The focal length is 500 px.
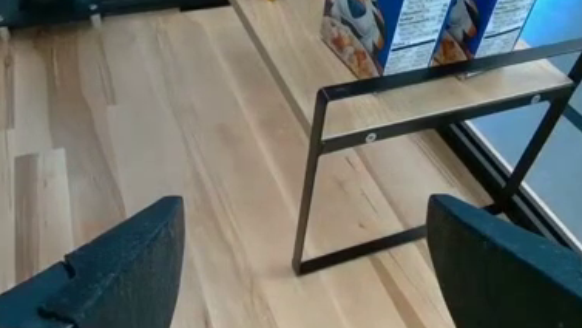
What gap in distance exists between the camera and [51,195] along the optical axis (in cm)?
42.7

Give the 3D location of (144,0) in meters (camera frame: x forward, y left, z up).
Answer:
(0.628, 0.191, 0.211)

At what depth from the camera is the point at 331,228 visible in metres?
0.435

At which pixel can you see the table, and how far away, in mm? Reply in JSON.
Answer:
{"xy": [249, 237], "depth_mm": 420}

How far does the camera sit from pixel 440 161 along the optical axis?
1.646 ft

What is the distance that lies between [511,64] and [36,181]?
39.3cm

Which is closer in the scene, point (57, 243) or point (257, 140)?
point (57, 243)

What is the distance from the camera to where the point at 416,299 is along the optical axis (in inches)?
15.69

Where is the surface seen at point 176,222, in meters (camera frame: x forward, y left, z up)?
(0.098, 0.022, -0.011)

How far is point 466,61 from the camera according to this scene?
32.2 cm

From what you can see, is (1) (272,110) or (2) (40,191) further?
(1) (272,110)

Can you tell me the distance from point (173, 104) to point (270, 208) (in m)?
0.165

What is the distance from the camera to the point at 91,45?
1.895ft

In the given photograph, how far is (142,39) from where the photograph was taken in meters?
0.594

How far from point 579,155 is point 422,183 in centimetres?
163.0

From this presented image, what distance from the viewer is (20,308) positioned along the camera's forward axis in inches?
2.38

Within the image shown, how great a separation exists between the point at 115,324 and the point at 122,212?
373 mm
